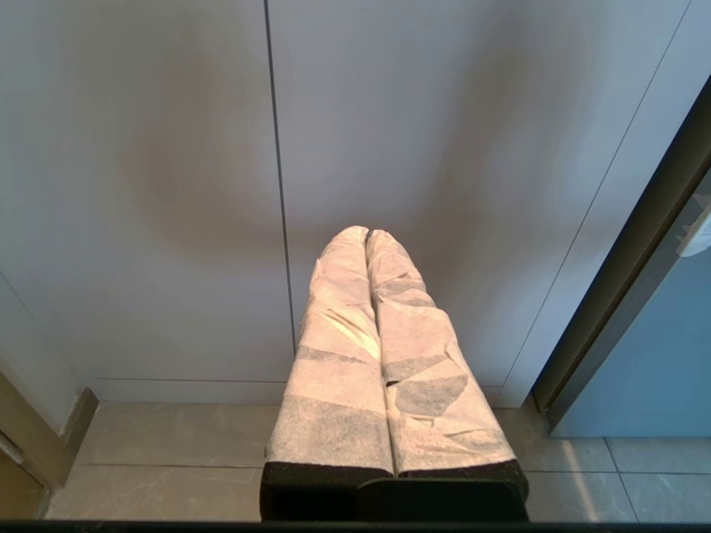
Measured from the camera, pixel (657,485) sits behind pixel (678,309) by 279mm.
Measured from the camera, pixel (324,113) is 622mm away.
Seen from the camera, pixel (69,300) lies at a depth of 839mm.
